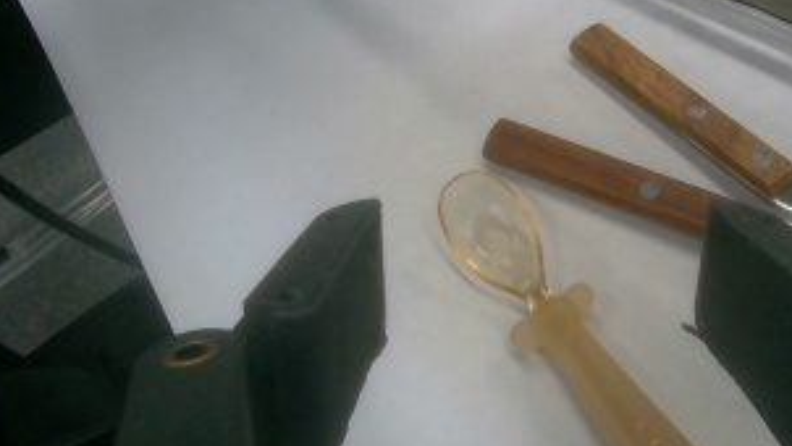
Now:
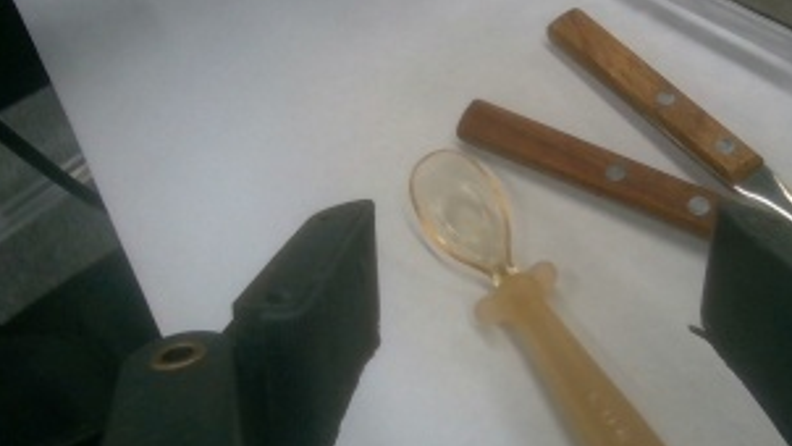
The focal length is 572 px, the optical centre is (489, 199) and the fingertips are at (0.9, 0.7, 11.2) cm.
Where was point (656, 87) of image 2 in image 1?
[687, 101]
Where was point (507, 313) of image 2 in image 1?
[544, 338]
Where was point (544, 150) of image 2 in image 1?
[573, 169]
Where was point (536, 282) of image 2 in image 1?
[572, 304]
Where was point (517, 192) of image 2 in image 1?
[548, 213]
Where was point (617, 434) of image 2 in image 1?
out of view
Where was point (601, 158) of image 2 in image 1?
[633, 175]
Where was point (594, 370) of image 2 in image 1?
[638, 396]
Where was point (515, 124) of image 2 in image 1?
[542, 143]
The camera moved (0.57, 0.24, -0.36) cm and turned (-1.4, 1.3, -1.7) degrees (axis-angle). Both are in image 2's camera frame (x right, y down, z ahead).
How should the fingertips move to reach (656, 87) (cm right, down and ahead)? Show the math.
Match in image 1: (687, 101)
Lens distortion: small
With the camera's turn undone = (687, 101) rotated by (1.4, -1.3, 1.7) degrees = (676, 93)
Parallax in x = 676 - 656 = 20 px
Pixels from centre = 676 - 489 = 187 px
Depth = (focal length · move right - pixels from centre · move ahead) / parallax = (572 · 0.57 - 187 · (-0.36)) / 20 = (326.04 - (-67.32)) / 20 = 393.36 / 20 = 19.7 cm
Right of the camera = (x - centre x) · depth / focal length = (656 - 489) · 19.7 / 572 = 5.8 cm
Down from the camera = (y - centre y) · depth / focal length = (87 - 199) · 19.7 / 572 = -3.9 cm
From the fingertips = (right, down, depth) - fingertips = (5.8, -3.9, 19.7) - (0.9, 0.7, 11.2) = (4.9, -4.6, 8.5) cm
Between the fingers? no
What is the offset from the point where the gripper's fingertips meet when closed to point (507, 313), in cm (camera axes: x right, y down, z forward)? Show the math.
Match in image 1: (544, 338)
Lens distortion: small
With the camera's turn undone = (544, 338) rotated by (1.4, -1.3, 1.7) degrees = (527, 324)
Parallax in x = 527 - 507 = 20 px
Pixels from centre = 527 - 489 = 38 px
Depth = (focal length · move right - pixels from centre · move ahead) / parallax = (572 · 0.57 - 38 · (-0.36)) / 20 = (326.04 - (-13.68)) / 20 = 339.72 / 20 = 17.0 cm
Right of the camera = (x - centre x) · depth / focal length = (507 - 489) · 17.0 / 572 = 0.5 cm
Down from the camera = (y - centre y) · depth / focal length = (313 - 199) · 17.0 / 572 = 3.4 cm
From the fingertips = (right, down, depth) - fingertips = (0.5, 3.4, 17.0) - (0.9, 0.7, 11.2) = (-0.4, 2.7, 5.8) cm
Between the fingers? no
